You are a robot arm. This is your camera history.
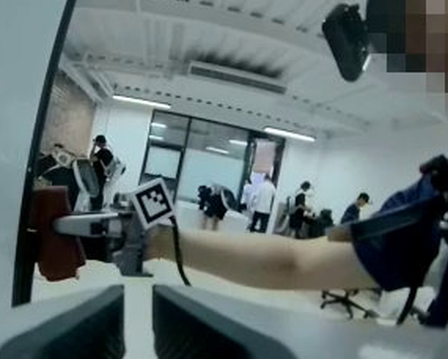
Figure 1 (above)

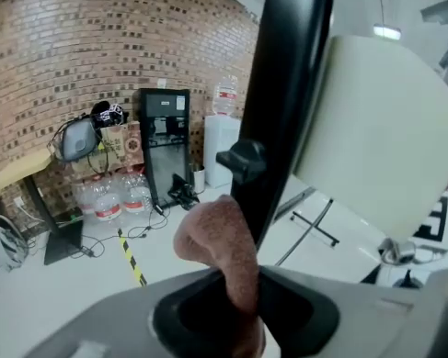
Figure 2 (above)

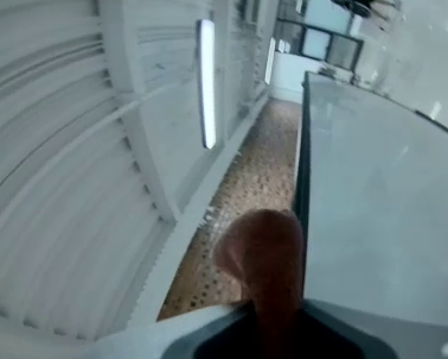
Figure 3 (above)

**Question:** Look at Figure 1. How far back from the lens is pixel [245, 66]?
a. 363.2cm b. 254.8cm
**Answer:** a.

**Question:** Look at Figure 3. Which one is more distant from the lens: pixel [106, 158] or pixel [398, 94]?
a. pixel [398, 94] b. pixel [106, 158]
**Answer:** a.

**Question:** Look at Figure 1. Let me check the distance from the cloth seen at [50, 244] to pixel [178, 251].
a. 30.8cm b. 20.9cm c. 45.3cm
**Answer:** b.

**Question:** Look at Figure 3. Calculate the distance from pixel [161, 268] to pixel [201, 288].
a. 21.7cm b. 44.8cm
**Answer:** b.

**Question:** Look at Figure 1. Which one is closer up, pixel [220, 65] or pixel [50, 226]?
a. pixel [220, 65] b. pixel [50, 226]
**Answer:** b.

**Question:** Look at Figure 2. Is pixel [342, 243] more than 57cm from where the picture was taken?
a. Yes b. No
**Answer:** a.

